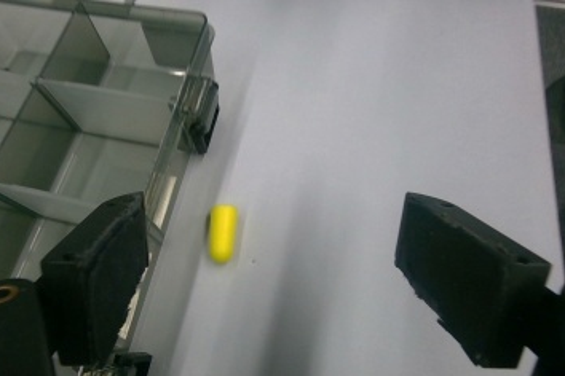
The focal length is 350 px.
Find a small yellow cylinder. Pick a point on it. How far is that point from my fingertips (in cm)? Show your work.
Where the fingertips would meet: pixel (272, 214), depth: about 11.4 cm
Small yellow cylinder: pixel (224, 211), depth: about 15.3 cm
Forward = object depth - fingertip depth = 15.3 - 11.4 = 3.9 cm
Right of the fingertips: about -1.8 cm
Down from the fingertips: about 0.1 cm
Total distance = sqrt(forward^2 + right^2 + down^2) = sqrt(3.9^2 + (-1.8)^2 + 0.1^2) = 4.3 cm
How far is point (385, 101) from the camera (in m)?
0.185
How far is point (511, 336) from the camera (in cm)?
6.4
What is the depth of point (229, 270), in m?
0.156
